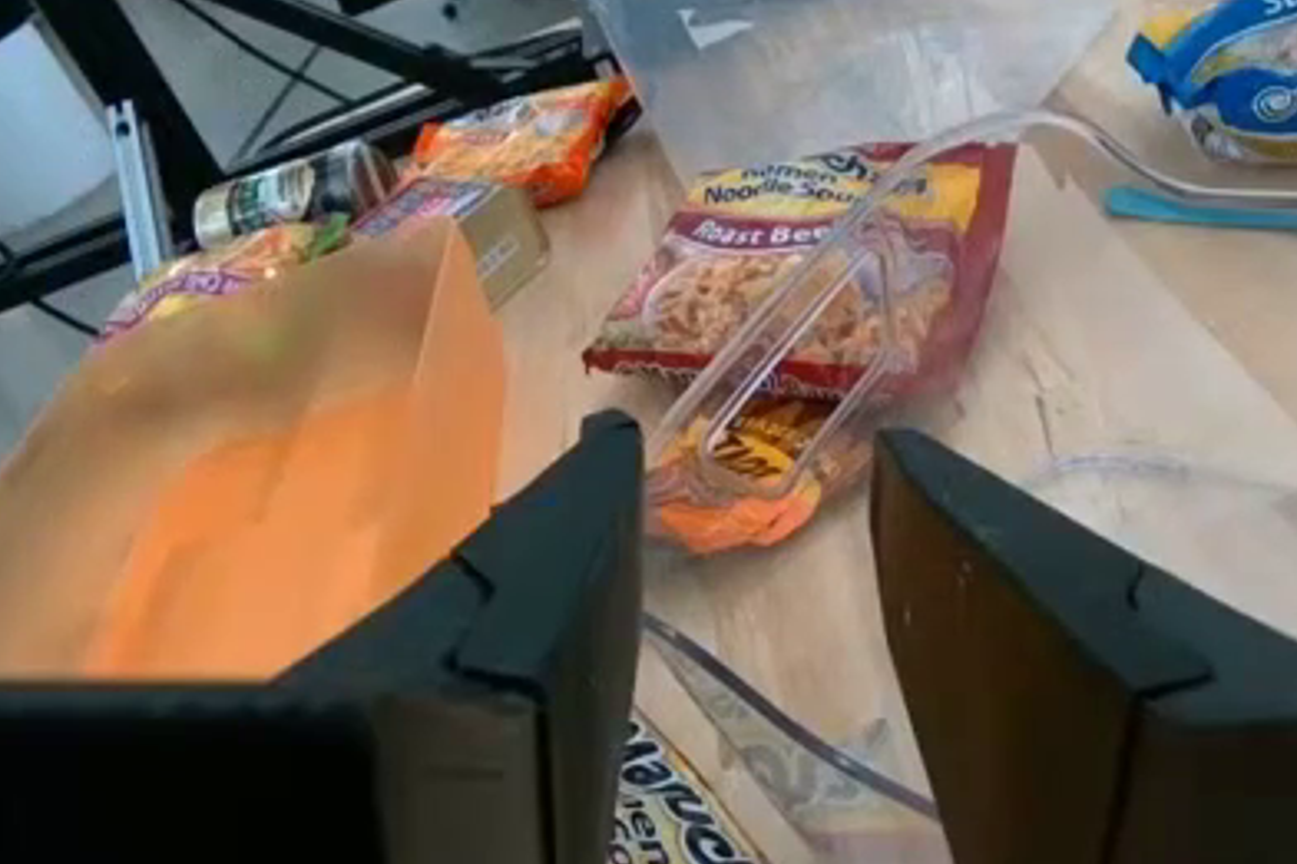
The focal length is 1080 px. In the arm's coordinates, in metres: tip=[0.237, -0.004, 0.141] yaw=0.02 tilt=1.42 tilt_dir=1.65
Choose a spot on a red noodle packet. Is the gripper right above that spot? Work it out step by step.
Red noodle packet: at (812, 266)
Spot straight below the gripper: below the picture
Error right in the picture ≈ 0.002 m
Error up in the picture ≈ 0.238 m
Picture right, in the arm's axes = (cos(yaw), sin(yaw)) = (cos(0.02), sin(0.02)) = (1.000, 0.020)
Picture up, in the arm's axes = (-sin(yaw), cos(yaw)) = (-0.020, 1.000)
Move = error right × picture right + error up × picture up = 0.002 × (1.000, 0.020) + 0.238 × (-0.020, 1.000) = (-0.003, 0.238) m
Target = tip + move = (0.237, -0.004) + (-0.003, 0.238) = (0.234, 0.234) m
Length of the move = √((-0.003)² + 0.238²) = 0.238 m
Lined up (within 0.02 m)? 0.238 ≥ 0.02, so no
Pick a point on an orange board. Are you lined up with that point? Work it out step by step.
Orange board: at (233, 481)
Spot straight below the gripper: below the picture
Error right in the picture ≈ -0.267 m
Error up in the picture ≈ 0.278 m
Picture right, in the arm's axes = (cos(yaw), sin(yaw)) = (cos(0.02), sin(0.02)) = (1.000, 0.020)
Picture up, in the arm's axes = (-sin(yaw), cos(yaw)) = (-0.020, 1.000)
Move = error right × picture right + error up × picture up = -0.267 × (1.000, 0.020) + 0.278 × (-0.020, 1.000) = (-0.273, 0.273) m
Target = tip + move = (0.237, -0.004) + (-0.273, 0.273) = (-0.036, 0.269) m
Length of the move = √((-0.273)² + 0.273²) = 0.386 m
Lined up (within 0.02 m)? 0.386 ≥ 0.02, so no
